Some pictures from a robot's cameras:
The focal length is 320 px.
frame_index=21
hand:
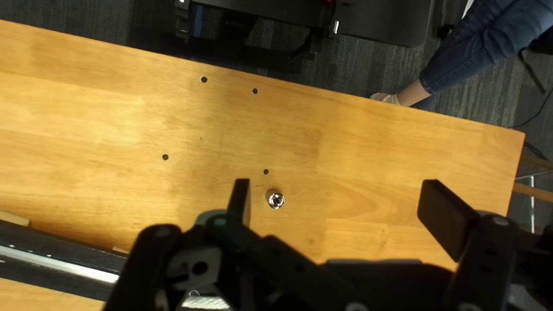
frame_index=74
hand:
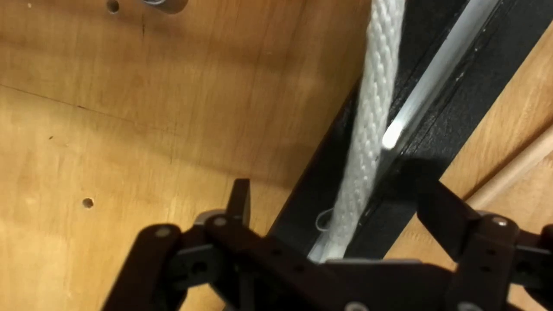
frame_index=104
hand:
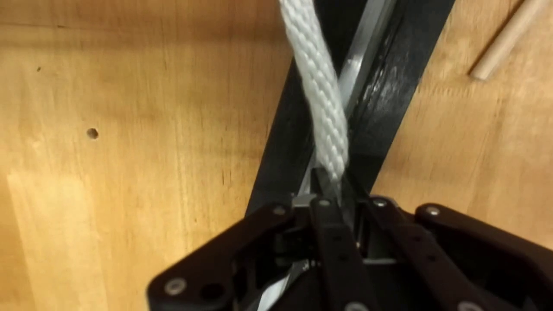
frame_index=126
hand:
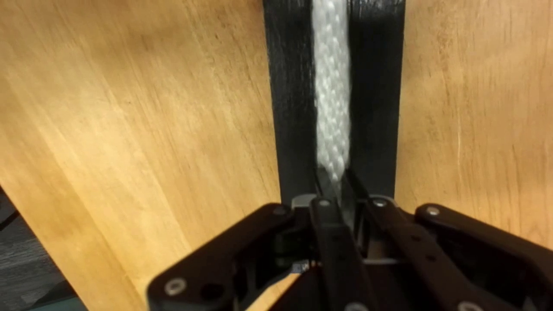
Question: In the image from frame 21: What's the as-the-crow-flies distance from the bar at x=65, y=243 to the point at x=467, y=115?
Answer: 177.3 centimetres

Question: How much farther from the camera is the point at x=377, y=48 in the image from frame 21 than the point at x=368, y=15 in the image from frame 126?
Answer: 130.3 centimetres

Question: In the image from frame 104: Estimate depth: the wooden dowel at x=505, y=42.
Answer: 19.6 centimetres

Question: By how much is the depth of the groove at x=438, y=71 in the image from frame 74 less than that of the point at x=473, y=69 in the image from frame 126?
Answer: 4.1 centimetres

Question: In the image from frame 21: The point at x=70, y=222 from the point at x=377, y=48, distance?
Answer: 138.1 centimetres

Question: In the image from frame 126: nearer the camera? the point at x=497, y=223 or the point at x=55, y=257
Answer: The point at x=497, y=223

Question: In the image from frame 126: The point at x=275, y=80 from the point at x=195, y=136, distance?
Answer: 10.6 centimetres

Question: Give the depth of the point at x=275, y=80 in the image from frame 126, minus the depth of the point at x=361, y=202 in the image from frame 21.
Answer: -40.8 centimetres

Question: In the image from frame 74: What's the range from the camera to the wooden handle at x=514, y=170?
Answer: 21.8 centimetres

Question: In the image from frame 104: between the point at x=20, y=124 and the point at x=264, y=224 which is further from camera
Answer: The point at x=20, y=124

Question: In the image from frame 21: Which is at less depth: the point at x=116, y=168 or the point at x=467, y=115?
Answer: The point at x=116, y=168

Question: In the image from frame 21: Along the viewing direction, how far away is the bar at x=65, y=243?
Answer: 41.5 centimetres

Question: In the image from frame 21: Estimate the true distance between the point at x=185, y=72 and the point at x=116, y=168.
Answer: 17.7 centimetres

